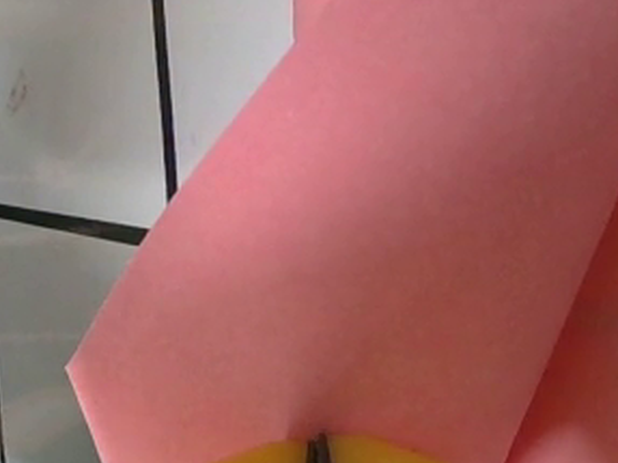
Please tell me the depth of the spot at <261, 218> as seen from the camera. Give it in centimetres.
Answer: The spot at <261, 218> sits about 9.9 cm away.
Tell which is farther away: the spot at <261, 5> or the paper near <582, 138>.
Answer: It's the spot at <261, 5>.
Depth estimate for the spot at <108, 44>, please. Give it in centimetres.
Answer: 16.7 cm.
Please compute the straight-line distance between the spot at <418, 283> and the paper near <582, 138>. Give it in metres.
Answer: Estimated: 0.023 m.
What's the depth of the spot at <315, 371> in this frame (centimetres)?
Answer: It's roughly 10.0 cm from the lens.
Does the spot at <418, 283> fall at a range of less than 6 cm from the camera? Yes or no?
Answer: No
